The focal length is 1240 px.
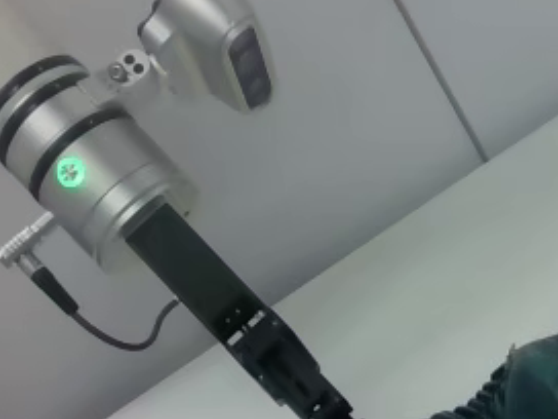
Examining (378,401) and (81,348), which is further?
(81,348)

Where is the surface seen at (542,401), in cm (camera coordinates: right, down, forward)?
(10.5, 7.6, 48.4)

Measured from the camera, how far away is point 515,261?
673mm

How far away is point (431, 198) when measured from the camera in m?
0.839

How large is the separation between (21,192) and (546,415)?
0.407m

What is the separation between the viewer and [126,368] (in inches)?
32.66

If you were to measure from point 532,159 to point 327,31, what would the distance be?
155mm

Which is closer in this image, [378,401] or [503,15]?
[378,401]

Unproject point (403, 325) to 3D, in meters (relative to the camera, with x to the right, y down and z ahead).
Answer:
(0.069, 0.064, 0.685)

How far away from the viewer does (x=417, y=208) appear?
2.750 ft

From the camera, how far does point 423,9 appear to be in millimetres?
803

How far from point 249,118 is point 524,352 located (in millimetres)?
330

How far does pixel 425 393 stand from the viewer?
597mm

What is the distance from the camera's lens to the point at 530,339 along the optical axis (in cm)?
58.5

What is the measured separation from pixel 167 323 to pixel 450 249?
203 millimetres

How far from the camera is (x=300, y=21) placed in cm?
78.6

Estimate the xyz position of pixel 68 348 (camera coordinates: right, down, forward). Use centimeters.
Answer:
(-13.5, 9.0, 81.8)

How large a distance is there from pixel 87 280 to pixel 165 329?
0.061 m

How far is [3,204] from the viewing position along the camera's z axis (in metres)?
0.780

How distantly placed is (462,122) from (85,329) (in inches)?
11.11

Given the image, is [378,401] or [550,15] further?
[550,15]
